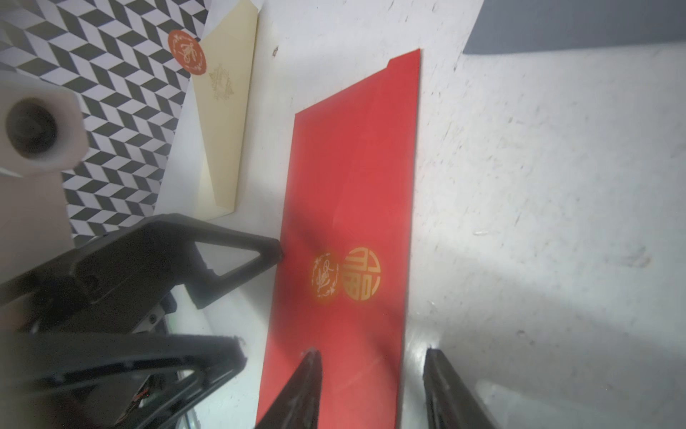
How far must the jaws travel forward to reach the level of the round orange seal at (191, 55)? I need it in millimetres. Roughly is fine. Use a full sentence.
The forward distance from the fingertips along the tool axis to the round orange seal at (191, 55) is 175 millimetres.
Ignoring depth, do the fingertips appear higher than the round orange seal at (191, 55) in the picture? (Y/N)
N.
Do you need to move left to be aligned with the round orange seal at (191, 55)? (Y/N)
Y.
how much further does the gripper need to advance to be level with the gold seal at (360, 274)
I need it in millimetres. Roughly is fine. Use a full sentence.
The gripper's remaining advance to be level with the gold seal at (360, 274) is 39 millimetres.
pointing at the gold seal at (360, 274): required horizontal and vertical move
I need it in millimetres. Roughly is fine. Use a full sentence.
Lining up the fingers on the gold seal at (360, 274) means moving them 0 millimetres right and 9 millimetres up.
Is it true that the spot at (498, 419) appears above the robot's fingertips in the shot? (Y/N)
N.
